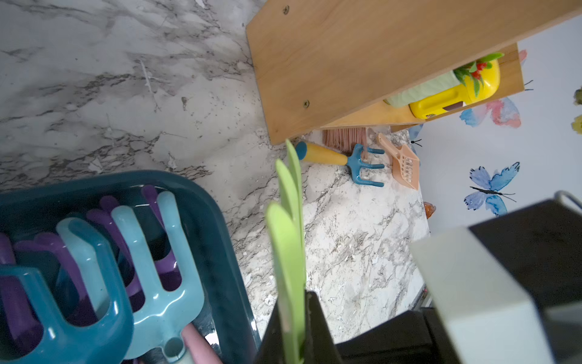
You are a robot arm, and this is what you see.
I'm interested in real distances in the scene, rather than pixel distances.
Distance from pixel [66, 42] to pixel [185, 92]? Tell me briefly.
I'd say 8.6 cm.
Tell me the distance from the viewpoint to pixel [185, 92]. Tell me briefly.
Looks like 21.4 cm.
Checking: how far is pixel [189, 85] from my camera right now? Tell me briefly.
I'd say 21.7 cm.
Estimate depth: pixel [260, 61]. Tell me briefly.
Roughly 26.0 cm from the viewpoint.
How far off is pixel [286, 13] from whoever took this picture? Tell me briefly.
Close to 22.3 cm.
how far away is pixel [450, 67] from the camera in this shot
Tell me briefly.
It's about 14.2 cm away.
